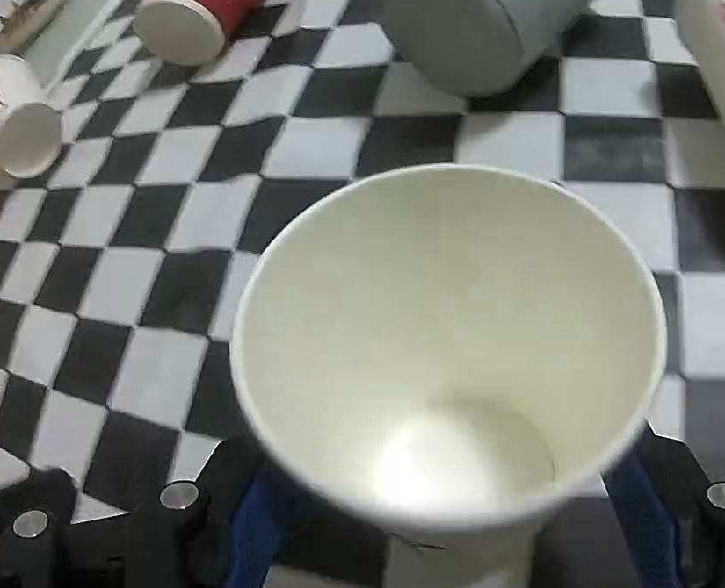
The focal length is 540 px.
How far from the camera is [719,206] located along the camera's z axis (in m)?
0.17

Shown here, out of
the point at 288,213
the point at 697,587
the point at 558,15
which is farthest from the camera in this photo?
the point at 288,213

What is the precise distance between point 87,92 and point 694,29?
1.282ft

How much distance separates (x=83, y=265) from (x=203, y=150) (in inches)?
3.44

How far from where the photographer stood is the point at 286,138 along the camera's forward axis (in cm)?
25.1

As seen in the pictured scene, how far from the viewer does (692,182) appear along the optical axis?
17.7 cm

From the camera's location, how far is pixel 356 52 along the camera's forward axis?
0.881 feet

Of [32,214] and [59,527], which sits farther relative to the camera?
[32,214]

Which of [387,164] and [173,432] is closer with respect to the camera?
[173,432]

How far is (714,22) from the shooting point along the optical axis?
0.498 ft

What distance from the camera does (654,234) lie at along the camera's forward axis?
173mm

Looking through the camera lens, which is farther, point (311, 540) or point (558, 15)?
point (558, 15)

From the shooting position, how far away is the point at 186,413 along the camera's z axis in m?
0.20

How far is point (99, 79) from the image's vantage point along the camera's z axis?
1.169 feet

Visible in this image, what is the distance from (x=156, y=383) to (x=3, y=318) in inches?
5.41

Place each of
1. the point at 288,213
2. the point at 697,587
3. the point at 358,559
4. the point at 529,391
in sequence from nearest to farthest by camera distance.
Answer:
the point at 697,587, the point at 529,391, the point at 358,559, the point at 288,213

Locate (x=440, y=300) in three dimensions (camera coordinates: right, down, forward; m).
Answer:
(0.018, 0.002, 0.122)

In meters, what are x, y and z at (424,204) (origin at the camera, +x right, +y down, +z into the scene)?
(0.013, -0.018, 0.109)

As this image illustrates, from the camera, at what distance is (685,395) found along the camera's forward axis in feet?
0.48

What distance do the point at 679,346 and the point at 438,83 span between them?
0.15m

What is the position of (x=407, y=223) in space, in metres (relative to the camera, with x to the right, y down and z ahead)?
(0.009, -0.014, 0.111)

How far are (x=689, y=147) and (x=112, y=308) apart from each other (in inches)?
10.30

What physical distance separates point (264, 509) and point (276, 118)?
8.44 inches
